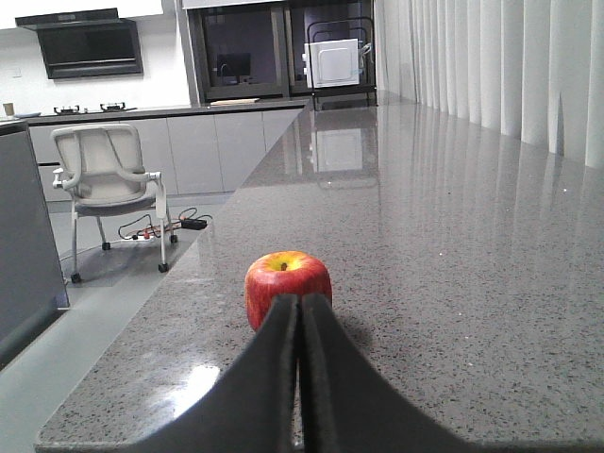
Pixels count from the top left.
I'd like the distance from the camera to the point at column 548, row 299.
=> About 401 mm
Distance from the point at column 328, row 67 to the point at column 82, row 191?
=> About 1614 mm
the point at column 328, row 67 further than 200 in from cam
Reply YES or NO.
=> NO
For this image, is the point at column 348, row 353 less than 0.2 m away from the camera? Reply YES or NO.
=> YES
